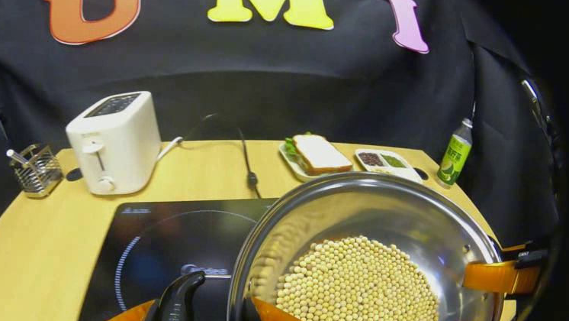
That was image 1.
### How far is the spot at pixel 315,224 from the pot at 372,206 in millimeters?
The Euclidean distance from the spot at pixel 315,224 to the pot at 372,206 measures 69 millimeters.

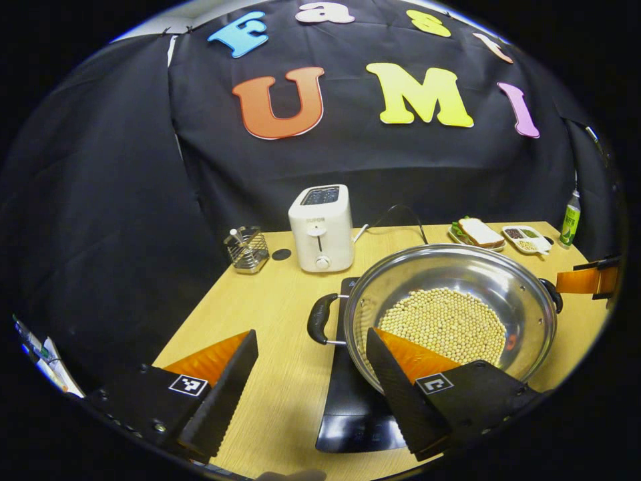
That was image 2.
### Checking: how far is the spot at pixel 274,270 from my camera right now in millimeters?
From the lens, the spot at pixel 274,270 is about 490 millimeters away.

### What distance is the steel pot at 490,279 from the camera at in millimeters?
Looking through the camera, the steel pot at 490,279 is about 270 millimeters away.

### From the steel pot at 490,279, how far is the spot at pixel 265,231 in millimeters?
The segment joining the steel pot at 490,279 and the spot at pixel 265,231 has a length of 692 millimeters.

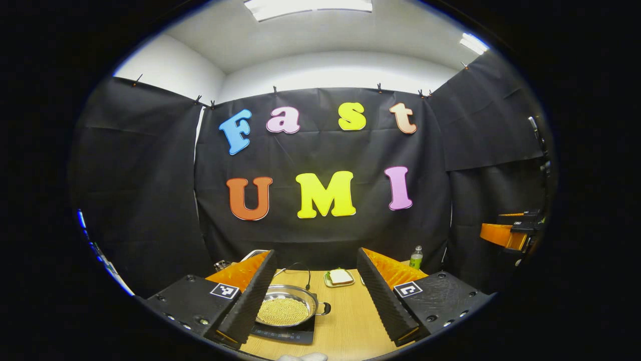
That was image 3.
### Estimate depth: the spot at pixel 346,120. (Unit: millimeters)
The scene depth at the spot at pixel 346,120 is 974 millimeters.

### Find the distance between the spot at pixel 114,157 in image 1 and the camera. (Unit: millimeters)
The camera's distance to the spot at pixel 114,157 in image 1 comes out to 319 millimeters.

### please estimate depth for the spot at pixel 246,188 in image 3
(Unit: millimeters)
The camera sees the spot at pixel 246,188 in image 3 at a depth of 921 millimeters.

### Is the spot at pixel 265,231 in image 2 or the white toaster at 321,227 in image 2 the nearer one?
Depth-wise, of the spot at pixel 265,231 in image 2 and the white toaster at 321,227 in image 2, the nearer is the white toaster at 321,227 in image 2.

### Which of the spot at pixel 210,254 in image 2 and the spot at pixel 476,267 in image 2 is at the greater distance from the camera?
Between the spot at pixel 476,267 in image 2 and the spot at pixel 210,254 in image 2, the one that lies farther from the camera is the spot at pixel 210,254 in image 2.

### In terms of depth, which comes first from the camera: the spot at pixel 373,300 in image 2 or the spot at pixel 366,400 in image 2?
The spot at pixel 373,300 in image 2 and the spot at pixel 366,400 in image 2 differ in depth, and the closer of them is the spot at pixel 366,400 in image 2.

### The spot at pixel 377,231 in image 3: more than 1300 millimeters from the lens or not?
no

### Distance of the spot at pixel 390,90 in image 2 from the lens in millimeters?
The scene depth at the spot at pixel 390,90 in image 2 is 492 millimeters.

